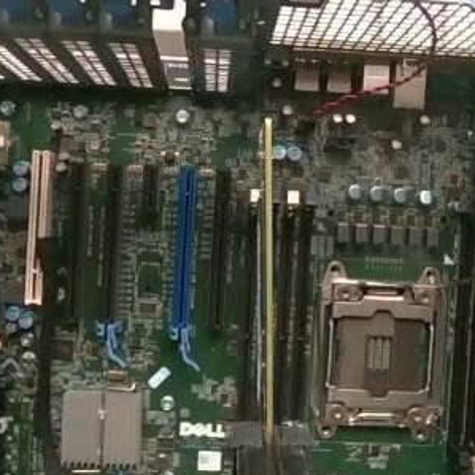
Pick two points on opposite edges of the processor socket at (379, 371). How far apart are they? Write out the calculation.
Physical size ≈ 8.4 cm
Opposite edges: (378, 426), (382, 282)
Size in pixels = √((382 - 378)² + (426 - 282)²) = 144 px
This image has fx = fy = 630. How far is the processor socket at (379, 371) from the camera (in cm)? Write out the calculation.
Distance = focal length × physical size / size in pixels = 630 × 8.4 / 144 = 36.8 cm
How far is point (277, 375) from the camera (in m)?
0.360
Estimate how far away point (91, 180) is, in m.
0.359
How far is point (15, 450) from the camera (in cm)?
36.0
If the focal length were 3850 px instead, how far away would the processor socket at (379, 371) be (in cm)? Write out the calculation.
Distance = focal length × physical size / size in pixels = 3850 × 8.4 / 144 = 224.6 cm
